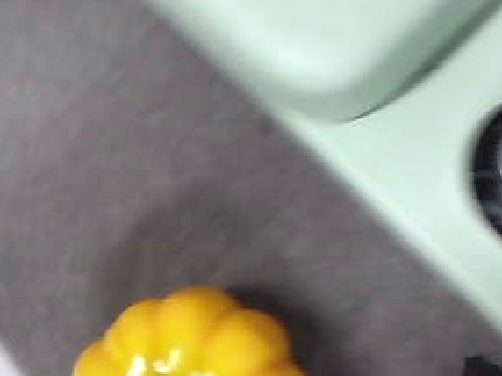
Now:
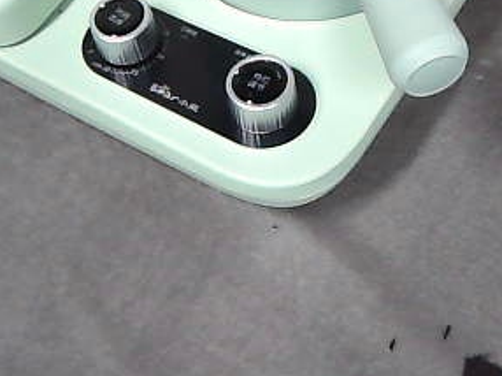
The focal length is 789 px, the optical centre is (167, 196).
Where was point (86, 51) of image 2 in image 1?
[471, 181]
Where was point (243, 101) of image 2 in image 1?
out of view
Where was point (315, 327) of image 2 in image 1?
out of view
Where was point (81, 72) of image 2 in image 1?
[452, 218]
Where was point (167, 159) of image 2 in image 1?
out of view
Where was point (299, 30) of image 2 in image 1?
out of view
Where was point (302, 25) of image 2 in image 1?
out of view
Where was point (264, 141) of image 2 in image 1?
out of view
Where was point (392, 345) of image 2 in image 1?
out of view
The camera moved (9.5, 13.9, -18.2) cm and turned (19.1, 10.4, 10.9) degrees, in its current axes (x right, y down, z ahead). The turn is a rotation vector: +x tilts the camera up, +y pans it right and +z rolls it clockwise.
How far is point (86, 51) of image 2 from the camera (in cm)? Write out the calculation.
Same point in image 1: (471, 181)
Lens distortion: small
Without the rotation = (471, 181) rotated by (-19.1, -10.4, -10.9) degrees = (341, 401)
Parallax in y = 401 - 51 = 350 px
Pixels from centre = 401 - 196 = 205 px
Depth = (focal length × move down - pixels from centre × move ahead) / parallax = (789 × 13.9 - 205 × (-18.2)) / 350 = (10967.1 - (-3731)) / 350 = 14698.1 / 350 = 42.0 cm
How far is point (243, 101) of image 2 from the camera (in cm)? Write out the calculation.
Same point in image 1: out of view, so can't triangulate
Depth ≈ 37.2 cm
